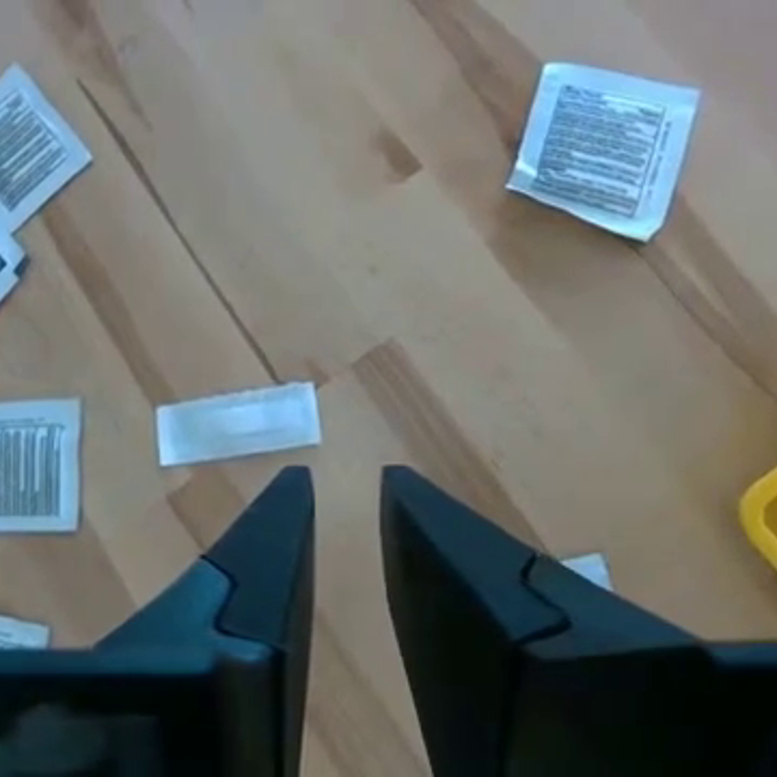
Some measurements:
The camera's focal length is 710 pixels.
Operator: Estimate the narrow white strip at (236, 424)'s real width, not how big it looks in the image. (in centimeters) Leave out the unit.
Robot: 2.3
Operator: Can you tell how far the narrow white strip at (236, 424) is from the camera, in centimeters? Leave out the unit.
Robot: 25.4
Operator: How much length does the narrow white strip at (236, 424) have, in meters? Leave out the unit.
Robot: 0.060
